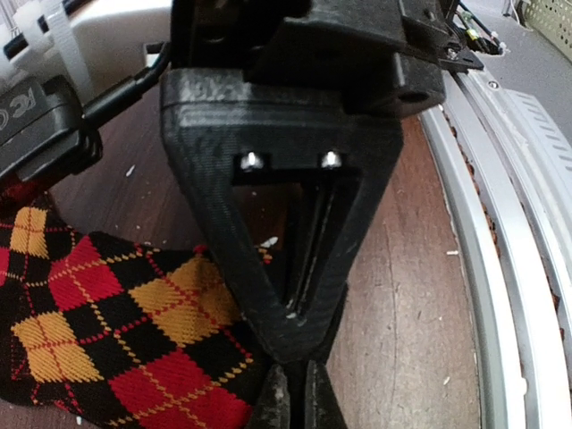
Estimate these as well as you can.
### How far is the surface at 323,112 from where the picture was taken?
73 mm

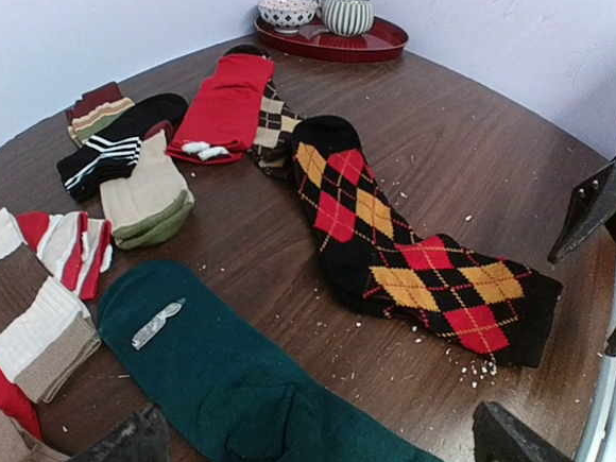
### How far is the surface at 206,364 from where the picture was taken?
204 mm

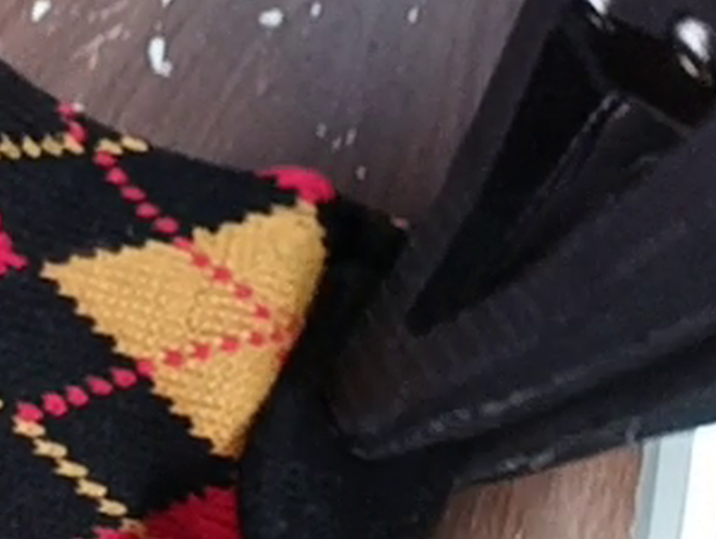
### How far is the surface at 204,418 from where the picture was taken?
98 mm

